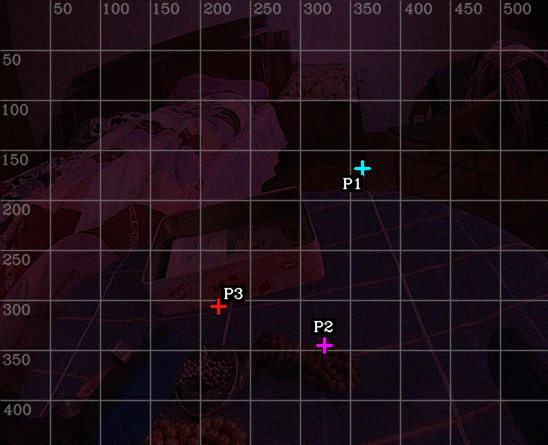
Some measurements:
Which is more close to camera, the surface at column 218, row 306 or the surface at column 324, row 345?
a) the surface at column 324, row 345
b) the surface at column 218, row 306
a) the surface at column 324, row 345
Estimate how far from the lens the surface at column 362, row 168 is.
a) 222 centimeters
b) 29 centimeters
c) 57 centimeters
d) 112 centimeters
a) 222 centimeters
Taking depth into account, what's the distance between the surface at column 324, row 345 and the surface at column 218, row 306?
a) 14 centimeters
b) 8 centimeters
a) 14 centimeters
